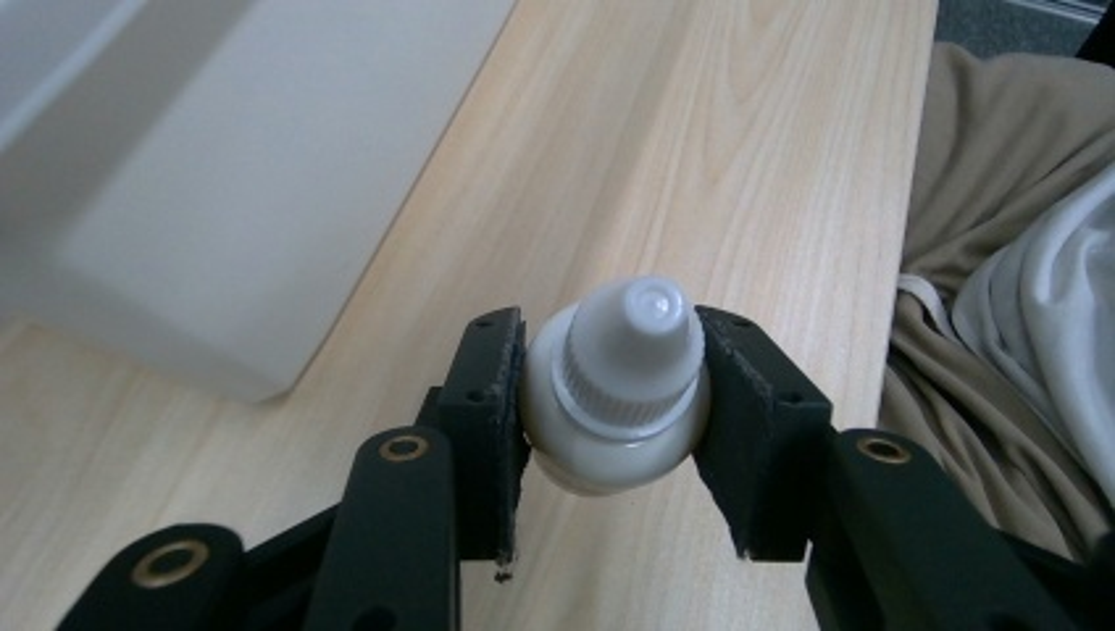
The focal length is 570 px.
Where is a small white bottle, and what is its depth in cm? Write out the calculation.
Location: (614, 408)
Endpoints: (524, 417), (701, 358)
Span in pixels = sqrt((701 - 524)^2 + (417 - 358)^2) = 187 px
Actual span ≈ 2.9 cm
Depth = focal length * actual span / span in pixels = 570 * 2.9 / 187 = 8.8 cm
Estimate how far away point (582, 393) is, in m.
0.08
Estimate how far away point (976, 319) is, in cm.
28.8
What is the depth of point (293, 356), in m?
0.16
